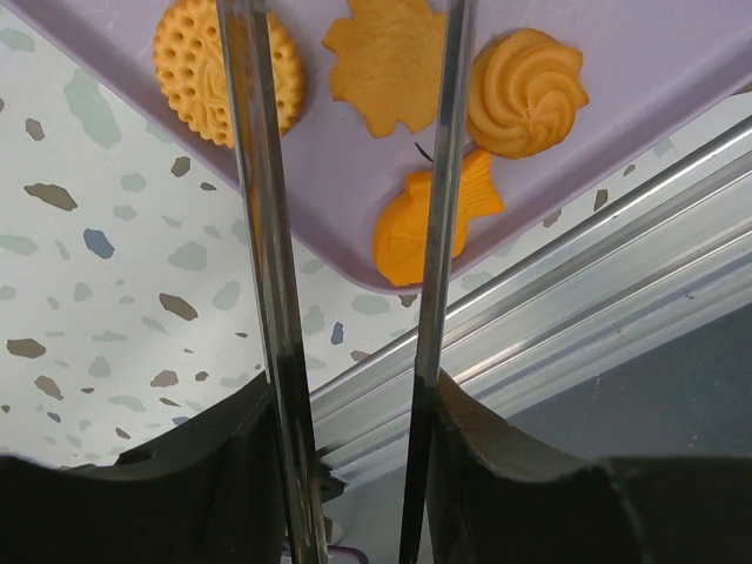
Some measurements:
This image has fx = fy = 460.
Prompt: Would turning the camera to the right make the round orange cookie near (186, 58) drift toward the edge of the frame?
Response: yes

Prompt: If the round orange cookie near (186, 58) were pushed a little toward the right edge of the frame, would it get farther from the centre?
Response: no

